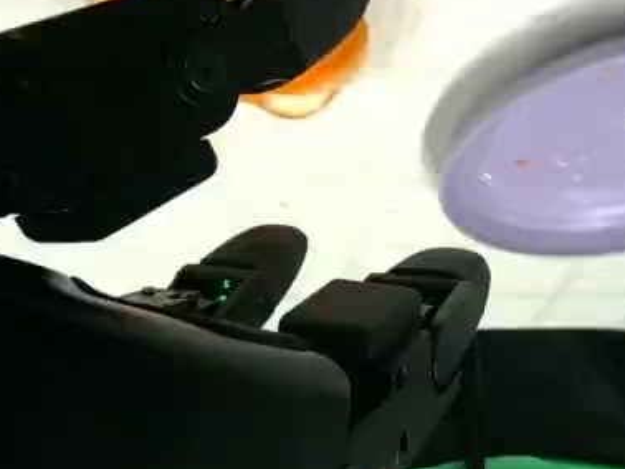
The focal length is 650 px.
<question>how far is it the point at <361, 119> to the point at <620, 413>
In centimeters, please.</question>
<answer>Approx. 74.1 cm.</answer>
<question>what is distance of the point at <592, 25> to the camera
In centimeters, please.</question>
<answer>Approx. 27.4 cm.</answer>
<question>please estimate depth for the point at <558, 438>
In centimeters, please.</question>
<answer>Approx. 86.5 cm.</answer>
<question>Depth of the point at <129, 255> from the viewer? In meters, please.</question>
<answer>Approx. 0.455 m.</answer>
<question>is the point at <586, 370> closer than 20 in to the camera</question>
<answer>No.</answer>
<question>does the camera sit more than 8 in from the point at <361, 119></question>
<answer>Yes.</answer>
